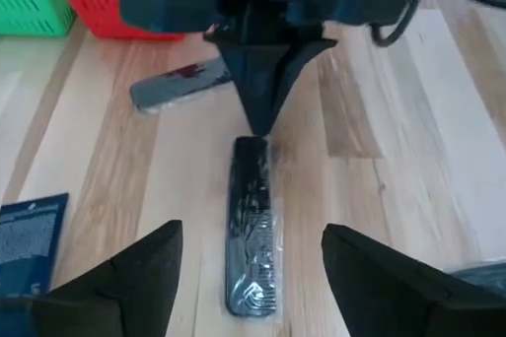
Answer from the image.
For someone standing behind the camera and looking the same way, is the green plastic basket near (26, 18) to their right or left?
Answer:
left
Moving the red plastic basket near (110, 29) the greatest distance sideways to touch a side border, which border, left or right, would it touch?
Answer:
right
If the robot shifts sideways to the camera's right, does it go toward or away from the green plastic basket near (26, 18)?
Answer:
away from
